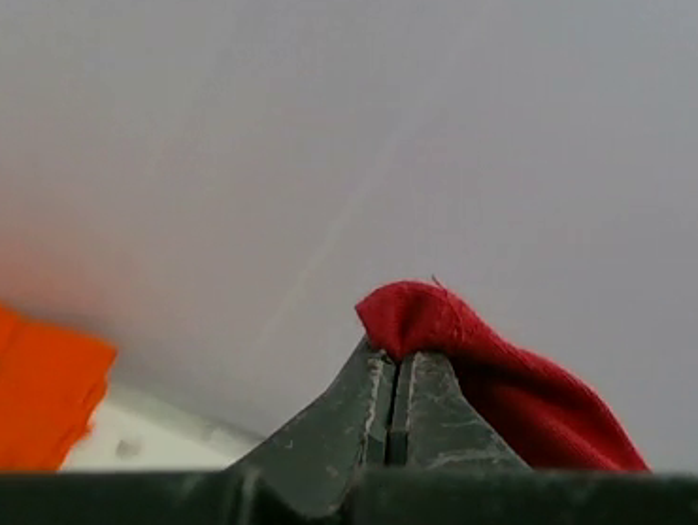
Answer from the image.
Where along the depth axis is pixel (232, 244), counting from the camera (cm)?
79.5 cm
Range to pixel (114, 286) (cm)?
82.4 cm
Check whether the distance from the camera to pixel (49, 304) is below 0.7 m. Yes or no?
no
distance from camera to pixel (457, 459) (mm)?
82 mm
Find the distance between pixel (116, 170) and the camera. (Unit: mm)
757 mm
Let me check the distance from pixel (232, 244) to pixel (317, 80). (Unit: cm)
20.0 cm
